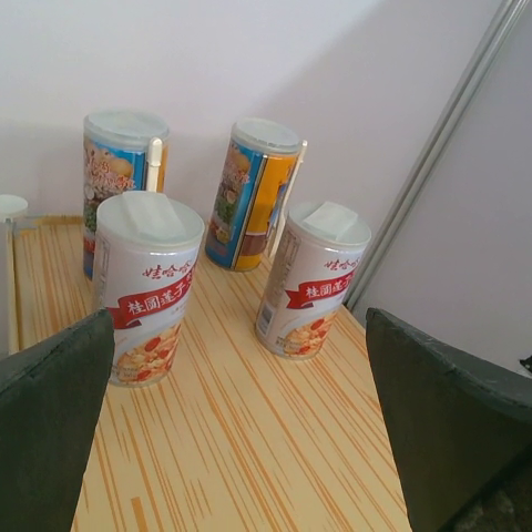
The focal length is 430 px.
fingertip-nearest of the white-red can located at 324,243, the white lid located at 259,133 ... the white-red can
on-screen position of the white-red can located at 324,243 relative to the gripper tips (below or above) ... above
